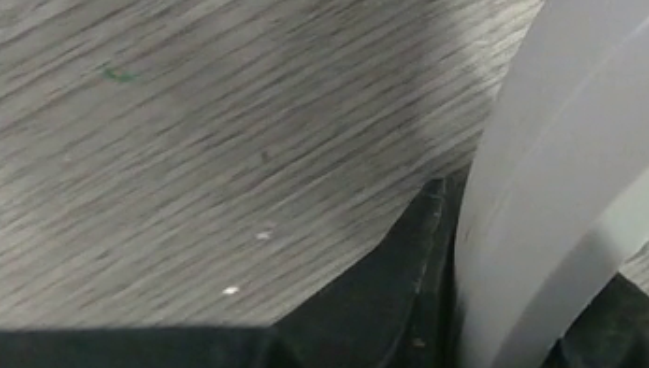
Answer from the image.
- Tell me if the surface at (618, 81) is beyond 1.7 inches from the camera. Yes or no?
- Yes
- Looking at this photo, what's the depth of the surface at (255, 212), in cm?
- 14.4 centimetres
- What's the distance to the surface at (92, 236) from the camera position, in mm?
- 141 millimetres
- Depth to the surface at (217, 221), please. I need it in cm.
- 14.4 centimetres
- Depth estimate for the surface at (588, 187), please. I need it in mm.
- 69 millimetres
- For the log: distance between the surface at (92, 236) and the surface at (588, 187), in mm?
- 94 millimetres
